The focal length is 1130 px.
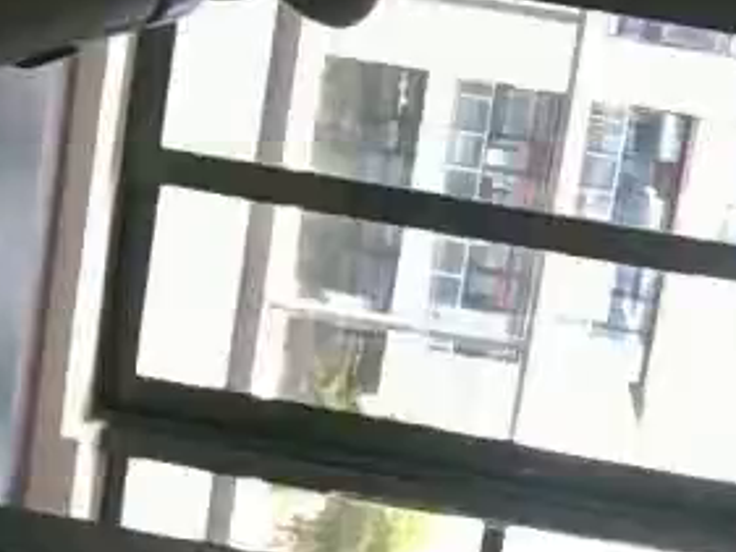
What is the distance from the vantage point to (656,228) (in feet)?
6.48

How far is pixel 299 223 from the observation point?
215.3cm

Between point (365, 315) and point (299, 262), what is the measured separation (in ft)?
0.52

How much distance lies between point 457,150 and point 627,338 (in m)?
0.46

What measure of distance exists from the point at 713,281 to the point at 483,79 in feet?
1.82

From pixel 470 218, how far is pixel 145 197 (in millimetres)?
624

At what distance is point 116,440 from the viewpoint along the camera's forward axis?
88.22 inches

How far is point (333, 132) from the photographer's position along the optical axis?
211.9cm

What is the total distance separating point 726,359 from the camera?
1.96 metres

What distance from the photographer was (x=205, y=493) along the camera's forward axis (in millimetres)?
2206

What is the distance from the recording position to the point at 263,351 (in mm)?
2190

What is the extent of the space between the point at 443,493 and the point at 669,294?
551 mm

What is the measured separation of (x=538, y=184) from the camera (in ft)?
6.66

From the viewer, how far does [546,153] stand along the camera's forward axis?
202.1 centimetres

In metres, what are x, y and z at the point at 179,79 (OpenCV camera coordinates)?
(-0.344, -0.371, 2.179)

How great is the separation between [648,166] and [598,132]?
109mm

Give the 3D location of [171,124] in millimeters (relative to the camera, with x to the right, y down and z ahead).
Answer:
(-359, -288, 2189)

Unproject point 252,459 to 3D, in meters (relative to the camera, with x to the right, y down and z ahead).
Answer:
(-0.206, 0.343, 2.179)
